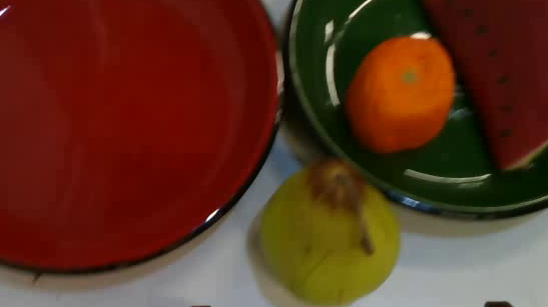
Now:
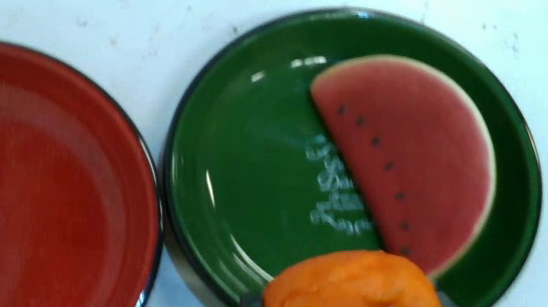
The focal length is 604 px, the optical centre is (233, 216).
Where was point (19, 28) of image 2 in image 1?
out of view
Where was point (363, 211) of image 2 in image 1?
[464, 100]
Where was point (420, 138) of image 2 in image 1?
[526, 25]
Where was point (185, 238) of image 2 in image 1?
[302, 104]
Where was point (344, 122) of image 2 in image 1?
[450, 15]
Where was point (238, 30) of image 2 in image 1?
out of view
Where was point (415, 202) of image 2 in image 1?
[518, 85]
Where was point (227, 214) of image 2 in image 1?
[335, 94]
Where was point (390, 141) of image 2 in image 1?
[496, 29]
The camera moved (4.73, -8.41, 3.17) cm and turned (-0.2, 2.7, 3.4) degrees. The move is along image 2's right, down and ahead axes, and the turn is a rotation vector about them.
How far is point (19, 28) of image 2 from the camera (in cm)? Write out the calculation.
Same point in image 1: out of view, so can't triangulate
Depth ≈ 41.1 cm
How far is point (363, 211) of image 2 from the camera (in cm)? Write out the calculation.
Same point in image 1: (464, 100)
Lens distortion: small
Without the rotation = (464, 100) rotated by (0.2, -2.7, -3.4) degrees = (425, 87)
Disparity in y = 87 − 211 = -124 px
Pixels from centre = 87 − 216 = -129 px
Depth = (focal length × move down − pixels from centre × move ahead) ÷ disparity = (604 × (-8.41) − (-129) × 3.17) ÷ (-124) = (-5079.64 − (-408.93)) ÷ (-124) = -4670.71 ÷ (-124) = 37.7 cm
